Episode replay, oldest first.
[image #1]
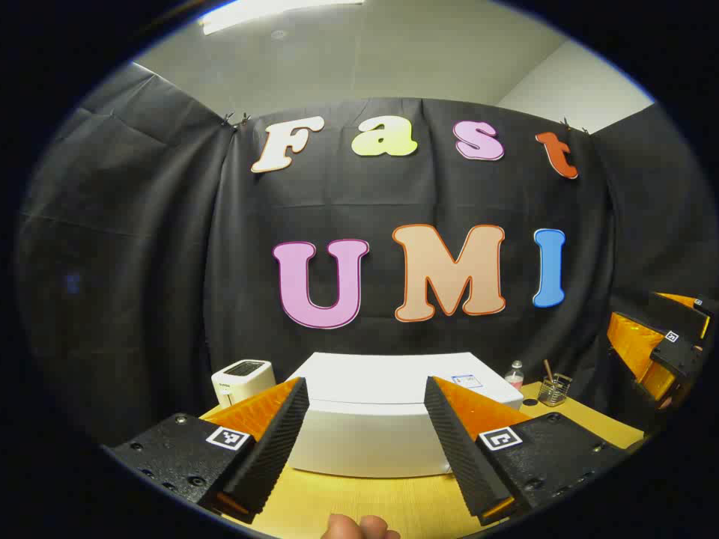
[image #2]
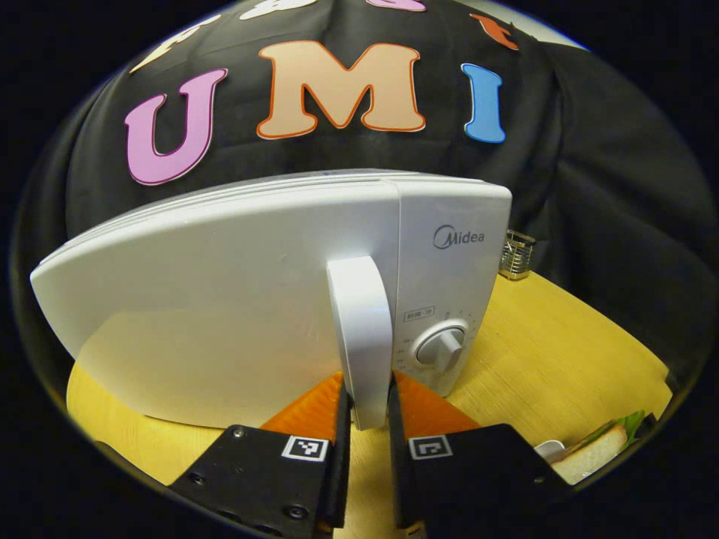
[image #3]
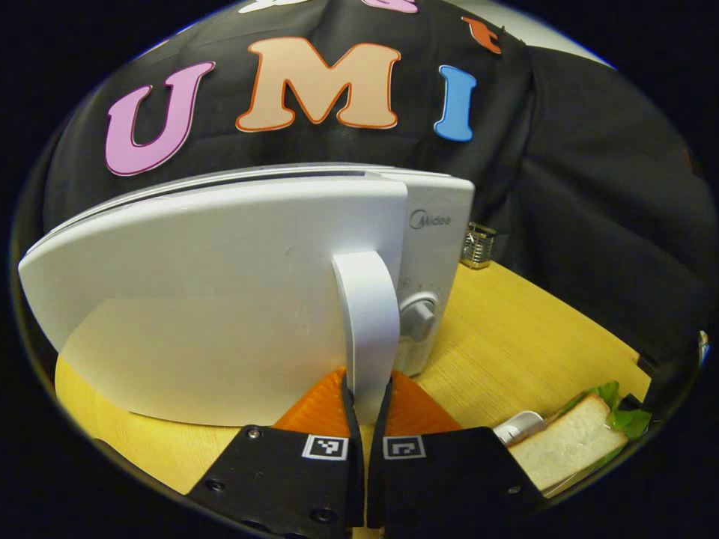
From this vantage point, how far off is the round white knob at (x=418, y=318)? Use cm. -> Somewhere near 15.6cm.
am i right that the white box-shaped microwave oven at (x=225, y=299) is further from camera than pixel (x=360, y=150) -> no
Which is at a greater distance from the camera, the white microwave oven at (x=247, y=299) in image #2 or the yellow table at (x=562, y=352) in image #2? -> I'd go with the yellow table.
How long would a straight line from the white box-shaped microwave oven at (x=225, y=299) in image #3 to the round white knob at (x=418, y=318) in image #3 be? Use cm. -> The distance is about 11.9cm.
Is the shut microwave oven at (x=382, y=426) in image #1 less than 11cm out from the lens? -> no
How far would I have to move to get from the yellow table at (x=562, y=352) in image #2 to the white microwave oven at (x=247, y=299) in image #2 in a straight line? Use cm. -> About 40.0cm.
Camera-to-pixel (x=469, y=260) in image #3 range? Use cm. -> Somewhere near 48.8cm.
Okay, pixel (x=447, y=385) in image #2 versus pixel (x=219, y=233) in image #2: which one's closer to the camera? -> Pixel (x=219, y=233) in image #2 is in front.
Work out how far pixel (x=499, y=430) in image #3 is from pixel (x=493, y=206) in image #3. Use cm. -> Around 72.0cm.
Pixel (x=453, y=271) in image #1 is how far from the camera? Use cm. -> Its depth is about 62.2cm.
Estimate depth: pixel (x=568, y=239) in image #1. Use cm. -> It's roughly 60.2cm from the lens.
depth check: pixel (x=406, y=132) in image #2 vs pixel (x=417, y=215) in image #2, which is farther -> Pixel (x=406, y=132) in image #2 lies farther out.
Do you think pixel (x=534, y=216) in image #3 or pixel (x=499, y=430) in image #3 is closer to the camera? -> Pretty sure it's pixel (x=499, y=430) in image #3.
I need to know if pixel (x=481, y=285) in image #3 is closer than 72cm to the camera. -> yes
